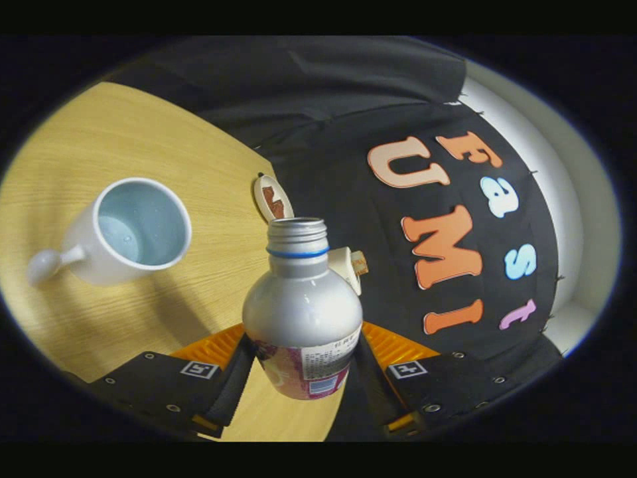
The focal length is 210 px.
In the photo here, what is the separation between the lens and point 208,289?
263mm

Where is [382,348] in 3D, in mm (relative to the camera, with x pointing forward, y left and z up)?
(100, -37, -69)

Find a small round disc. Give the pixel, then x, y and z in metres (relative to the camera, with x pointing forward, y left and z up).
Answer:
(272, 198), at (0.623, 0.137, 0.142)

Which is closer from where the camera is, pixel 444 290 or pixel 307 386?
pixel 307 386

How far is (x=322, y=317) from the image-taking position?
3.72 inches

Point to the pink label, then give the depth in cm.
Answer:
(285, 366), 9.8 cm

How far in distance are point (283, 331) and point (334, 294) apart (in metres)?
0.033

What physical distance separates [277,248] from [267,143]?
923mm

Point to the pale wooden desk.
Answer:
(87, 126)

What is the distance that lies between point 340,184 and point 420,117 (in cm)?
57.3

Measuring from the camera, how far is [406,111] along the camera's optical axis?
2.526 ft

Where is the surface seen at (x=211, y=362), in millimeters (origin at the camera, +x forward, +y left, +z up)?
(77, 50, -69)

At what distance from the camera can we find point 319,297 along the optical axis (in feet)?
0.324

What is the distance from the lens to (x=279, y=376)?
107 millimetres

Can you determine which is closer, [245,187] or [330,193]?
[245,187]

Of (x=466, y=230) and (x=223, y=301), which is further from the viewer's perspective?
(x=466, y=230)

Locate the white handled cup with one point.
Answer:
(124,232)

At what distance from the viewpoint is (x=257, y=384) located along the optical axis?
26.4 cm

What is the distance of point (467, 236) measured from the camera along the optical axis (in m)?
0.702

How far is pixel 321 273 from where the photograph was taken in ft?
0.347
